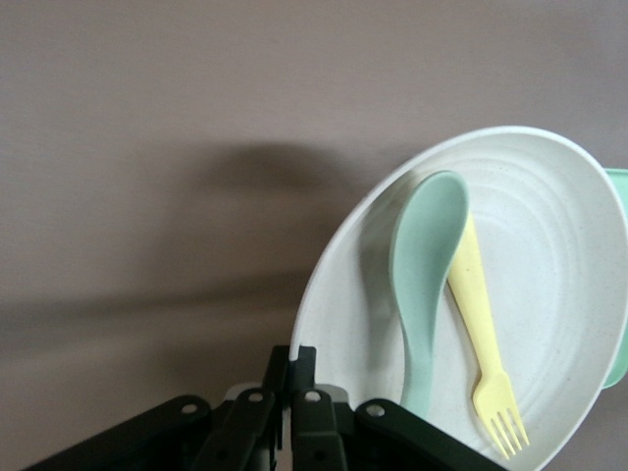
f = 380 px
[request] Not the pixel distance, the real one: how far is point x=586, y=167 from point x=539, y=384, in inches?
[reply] 4.8 in.
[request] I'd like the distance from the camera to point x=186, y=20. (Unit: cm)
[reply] 21.1 cm.
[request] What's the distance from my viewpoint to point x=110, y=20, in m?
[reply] 0.197 m.
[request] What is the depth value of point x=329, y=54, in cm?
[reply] 24.9 cm.
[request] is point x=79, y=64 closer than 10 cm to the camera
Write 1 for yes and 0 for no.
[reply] 0
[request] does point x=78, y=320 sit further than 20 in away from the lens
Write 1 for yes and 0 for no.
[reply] 0
